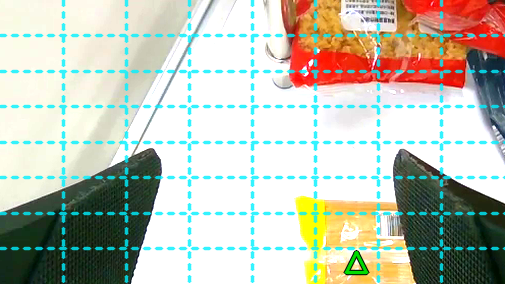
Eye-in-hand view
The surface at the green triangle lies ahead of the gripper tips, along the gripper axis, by 3 cm.
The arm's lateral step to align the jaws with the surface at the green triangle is 6 cm to the right.
